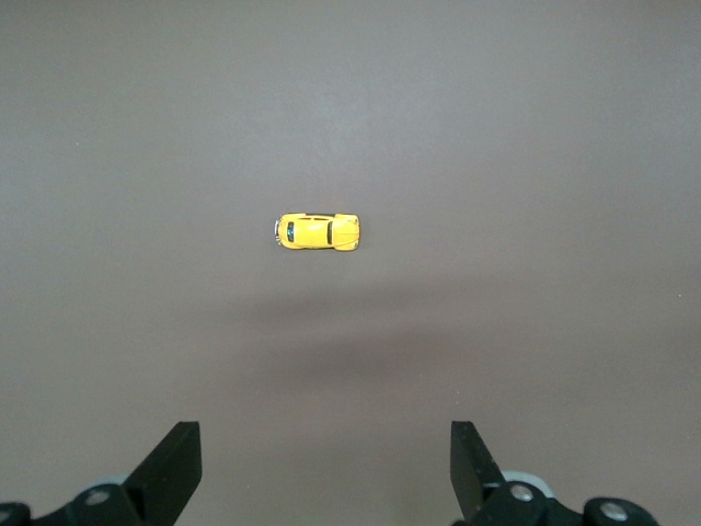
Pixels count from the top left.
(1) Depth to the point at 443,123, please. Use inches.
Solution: Roughly 21.6 inches from the viewpoint.
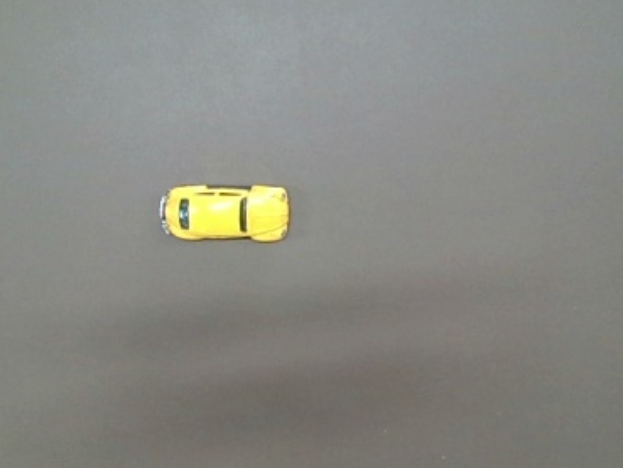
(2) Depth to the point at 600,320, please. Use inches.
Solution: Roughly 24.0 inches from the viewpoint.
